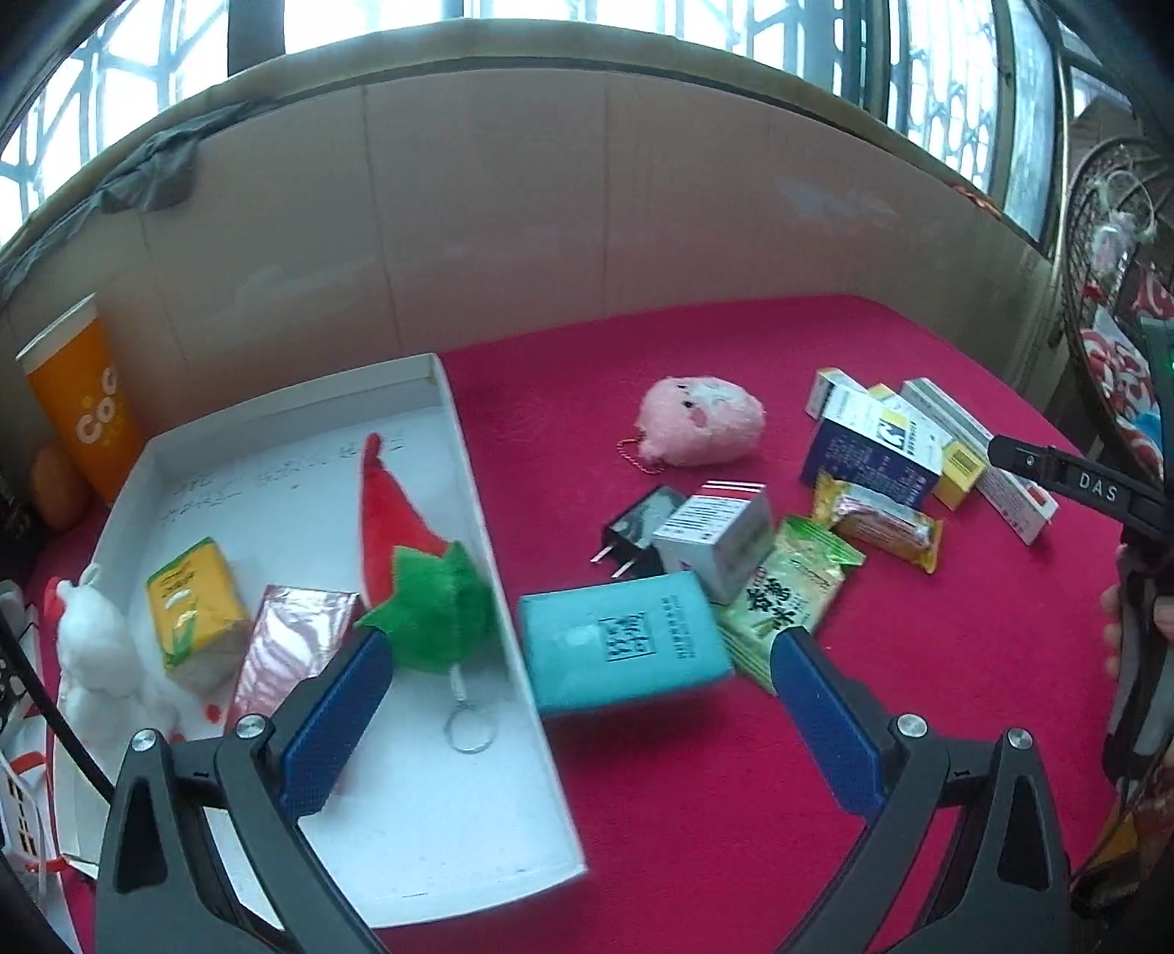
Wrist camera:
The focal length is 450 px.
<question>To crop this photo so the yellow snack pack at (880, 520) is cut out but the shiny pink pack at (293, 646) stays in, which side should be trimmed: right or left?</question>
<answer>right</answer>
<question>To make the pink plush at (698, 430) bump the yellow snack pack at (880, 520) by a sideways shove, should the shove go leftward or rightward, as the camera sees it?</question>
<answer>rightward</answer>
